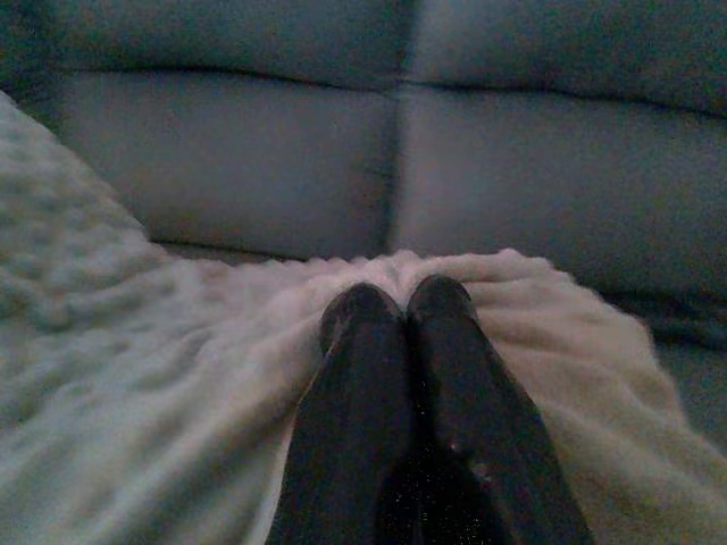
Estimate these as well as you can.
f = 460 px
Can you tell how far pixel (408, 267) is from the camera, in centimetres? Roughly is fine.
12 centimetres
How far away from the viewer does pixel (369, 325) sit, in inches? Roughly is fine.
3 inches
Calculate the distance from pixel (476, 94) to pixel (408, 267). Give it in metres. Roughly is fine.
0.55 metres
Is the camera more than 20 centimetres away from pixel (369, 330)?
Nope
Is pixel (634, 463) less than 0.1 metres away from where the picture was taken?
Yep
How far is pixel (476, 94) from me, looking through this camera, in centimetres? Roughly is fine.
60 centimetres
